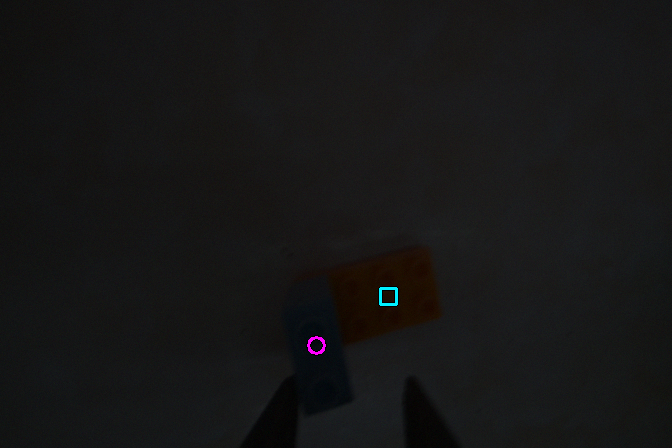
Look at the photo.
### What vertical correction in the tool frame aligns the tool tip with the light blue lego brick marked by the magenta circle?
up 0.026 m

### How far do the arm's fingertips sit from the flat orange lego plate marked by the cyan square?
0.041 m

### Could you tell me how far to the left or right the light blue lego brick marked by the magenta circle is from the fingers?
left 0.010 m

